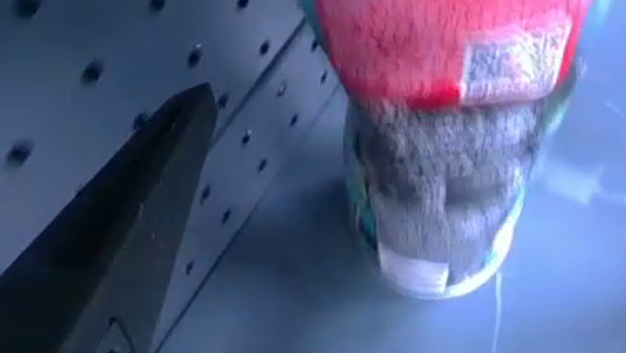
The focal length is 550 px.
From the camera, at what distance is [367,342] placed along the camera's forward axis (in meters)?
0.20

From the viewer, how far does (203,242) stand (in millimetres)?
209

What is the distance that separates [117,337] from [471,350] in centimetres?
14.7

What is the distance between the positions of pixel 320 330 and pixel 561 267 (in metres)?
0.10

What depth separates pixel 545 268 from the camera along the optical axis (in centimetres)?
20.7

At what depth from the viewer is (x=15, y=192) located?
0.14m

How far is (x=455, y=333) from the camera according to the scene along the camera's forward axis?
202 mm

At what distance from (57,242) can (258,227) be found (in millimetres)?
141

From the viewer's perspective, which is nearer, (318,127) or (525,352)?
(525,352)

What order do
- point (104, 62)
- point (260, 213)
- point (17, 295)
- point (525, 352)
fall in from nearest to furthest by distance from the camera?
1. point (17, 295)
2. point (104, 62)
3. point (525, 352)
4. point (260, 213)

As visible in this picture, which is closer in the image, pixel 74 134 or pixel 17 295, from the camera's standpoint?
pixel 17 295

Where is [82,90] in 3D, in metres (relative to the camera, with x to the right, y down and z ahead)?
(-0.055, -0.021, 0.139)

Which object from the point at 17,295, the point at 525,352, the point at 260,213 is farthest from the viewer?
the point at 260,213

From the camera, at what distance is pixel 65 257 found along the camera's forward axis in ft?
0.28

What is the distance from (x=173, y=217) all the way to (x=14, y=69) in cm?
5.1

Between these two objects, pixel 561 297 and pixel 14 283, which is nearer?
pixel 14 283

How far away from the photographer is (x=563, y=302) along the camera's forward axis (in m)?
0.20

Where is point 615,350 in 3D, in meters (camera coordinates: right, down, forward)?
(0.109, 0.063, 0.191)

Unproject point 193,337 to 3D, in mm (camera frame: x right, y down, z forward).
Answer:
(-43, 58, 213)

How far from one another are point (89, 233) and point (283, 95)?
132 millimetres

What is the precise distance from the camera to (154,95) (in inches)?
6.25

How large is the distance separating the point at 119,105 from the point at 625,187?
0.20 m

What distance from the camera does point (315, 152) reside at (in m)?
0.24
